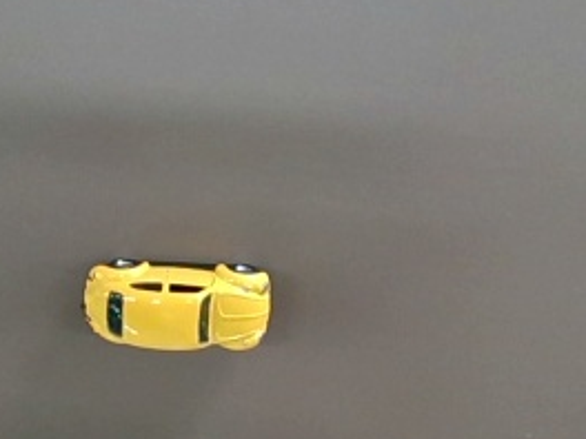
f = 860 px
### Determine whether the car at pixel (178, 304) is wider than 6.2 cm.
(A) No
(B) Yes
(A)

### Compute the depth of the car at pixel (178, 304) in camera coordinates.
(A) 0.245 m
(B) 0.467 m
(B)

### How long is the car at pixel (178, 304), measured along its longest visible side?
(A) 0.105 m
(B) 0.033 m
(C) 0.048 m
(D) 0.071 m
(A)

